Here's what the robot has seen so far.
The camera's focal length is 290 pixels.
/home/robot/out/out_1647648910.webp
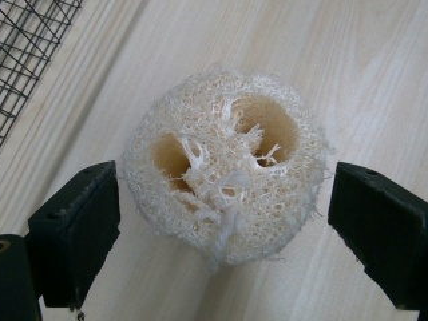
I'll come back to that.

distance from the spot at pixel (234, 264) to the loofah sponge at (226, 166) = 2.8 centimeters
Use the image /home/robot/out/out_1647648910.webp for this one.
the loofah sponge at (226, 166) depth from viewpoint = 8.7 centimeters
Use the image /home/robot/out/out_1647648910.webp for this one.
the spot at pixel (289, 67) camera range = 17.8 centimeters
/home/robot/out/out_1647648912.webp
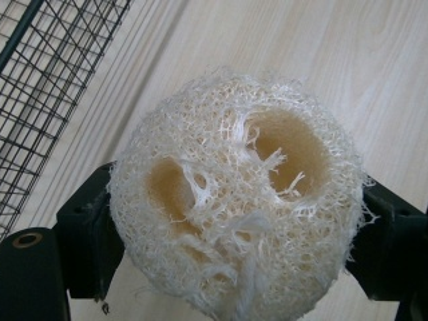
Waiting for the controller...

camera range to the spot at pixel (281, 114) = 7.3 centimeters
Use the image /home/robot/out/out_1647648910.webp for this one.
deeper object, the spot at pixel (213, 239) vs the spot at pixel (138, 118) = the spot at pixel (138, 118)
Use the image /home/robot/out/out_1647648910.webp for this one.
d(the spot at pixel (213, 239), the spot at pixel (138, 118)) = 11.2 centimeters
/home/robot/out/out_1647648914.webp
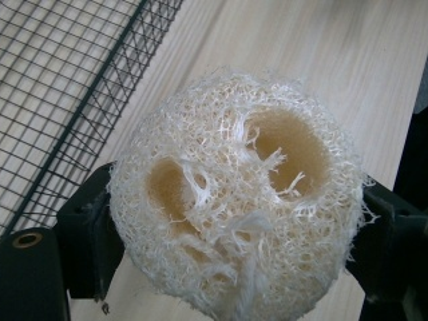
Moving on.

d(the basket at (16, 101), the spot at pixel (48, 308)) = 24.8 centimeters
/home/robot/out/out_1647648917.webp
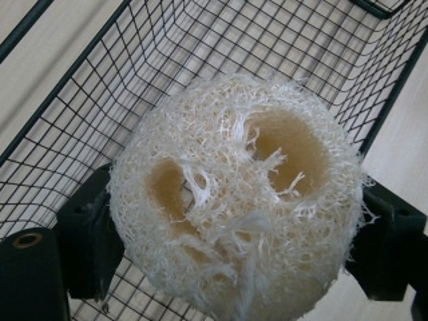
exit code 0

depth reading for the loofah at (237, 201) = 6.6 centimeters
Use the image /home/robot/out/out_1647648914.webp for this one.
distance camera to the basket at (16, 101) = 23.6 centimeters
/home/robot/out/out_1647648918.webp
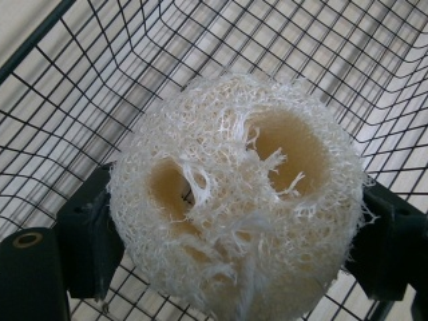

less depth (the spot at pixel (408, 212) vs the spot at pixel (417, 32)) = the spot at pixel (408, 212)
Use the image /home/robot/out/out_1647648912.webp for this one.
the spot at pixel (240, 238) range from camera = 6.4 centimeters
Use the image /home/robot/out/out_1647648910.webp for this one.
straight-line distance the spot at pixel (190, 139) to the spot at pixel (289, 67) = 11.4 centimeters
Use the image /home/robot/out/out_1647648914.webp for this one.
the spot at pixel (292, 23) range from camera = 28.8 centimeters
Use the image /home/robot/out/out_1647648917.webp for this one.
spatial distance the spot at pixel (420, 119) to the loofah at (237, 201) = 24.6 centimeters
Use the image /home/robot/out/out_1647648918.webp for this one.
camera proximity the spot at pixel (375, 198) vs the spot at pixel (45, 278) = the spot at pixel (45, 278)
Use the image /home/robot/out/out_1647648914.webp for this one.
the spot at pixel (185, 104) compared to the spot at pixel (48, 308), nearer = the spot at pixel (48, 308)
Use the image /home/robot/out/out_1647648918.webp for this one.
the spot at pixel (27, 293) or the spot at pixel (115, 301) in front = the spot at pixel (27, 293)
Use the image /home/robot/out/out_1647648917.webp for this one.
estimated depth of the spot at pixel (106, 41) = 22.4 centimeters
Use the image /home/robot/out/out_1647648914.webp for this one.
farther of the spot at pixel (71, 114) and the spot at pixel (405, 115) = the spot at pixel (405, 115)
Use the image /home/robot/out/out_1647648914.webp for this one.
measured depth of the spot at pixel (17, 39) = 24.8 centimeters
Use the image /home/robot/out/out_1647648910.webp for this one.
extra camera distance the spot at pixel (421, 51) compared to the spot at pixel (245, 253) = 10.4 centimeters
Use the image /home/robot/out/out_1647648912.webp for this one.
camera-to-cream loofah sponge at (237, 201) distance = 6.6 centimeters
